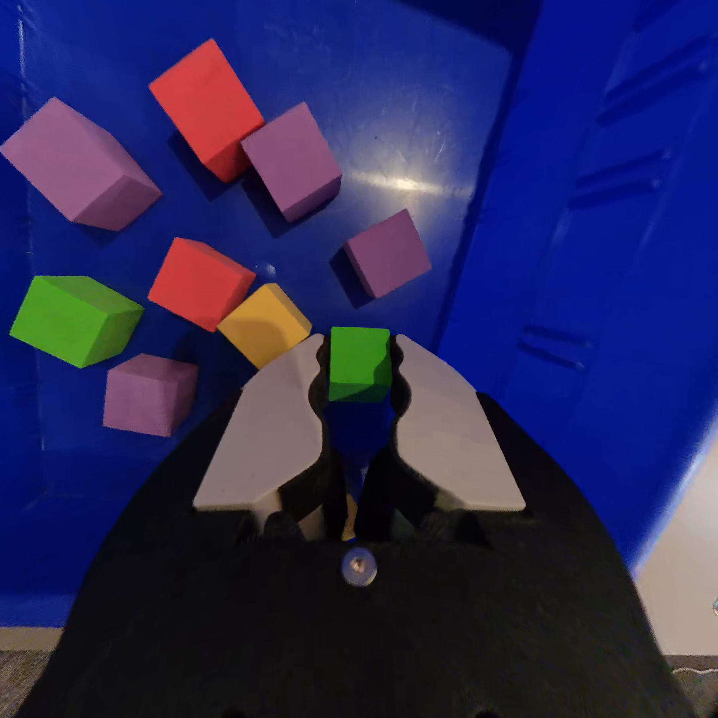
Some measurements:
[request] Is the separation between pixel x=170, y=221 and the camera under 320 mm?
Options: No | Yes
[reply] Yes
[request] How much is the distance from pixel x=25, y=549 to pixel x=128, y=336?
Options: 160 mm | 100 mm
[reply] 100 mm
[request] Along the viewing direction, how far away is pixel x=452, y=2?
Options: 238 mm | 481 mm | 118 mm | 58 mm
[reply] 118 mm
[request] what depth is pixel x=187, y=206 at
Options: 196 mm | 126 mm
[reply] 126 mm
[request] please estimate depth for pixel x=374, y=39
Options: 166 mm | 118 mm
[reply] 118 mm
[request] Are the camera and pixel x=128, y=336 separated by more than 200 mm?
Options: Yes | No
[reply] No
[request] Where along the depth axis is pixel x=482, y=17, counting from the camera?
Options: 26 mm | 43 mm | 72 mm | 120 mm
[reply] 120 mm
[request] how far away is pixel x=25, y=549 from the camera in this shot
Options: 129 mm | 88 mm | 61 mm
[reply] 129 mm
